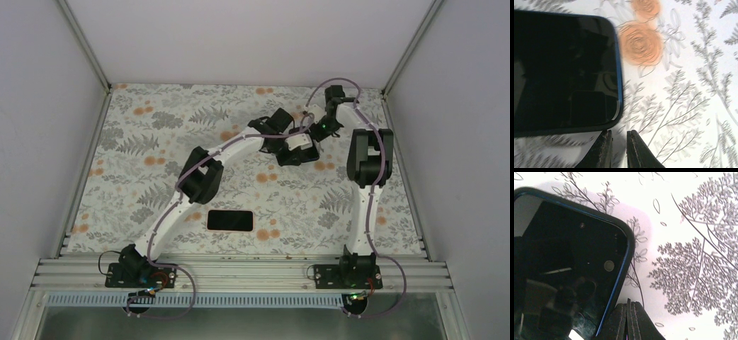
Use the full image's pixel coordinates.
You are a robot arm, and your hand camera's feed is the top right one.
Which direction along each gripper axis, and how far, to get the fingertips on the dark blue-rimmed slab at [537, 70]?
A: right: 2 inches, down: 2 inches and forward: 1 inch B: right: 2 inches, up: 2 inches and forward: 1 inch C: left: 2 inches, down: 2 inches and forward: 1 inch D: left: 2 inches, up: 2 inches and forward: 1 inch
D
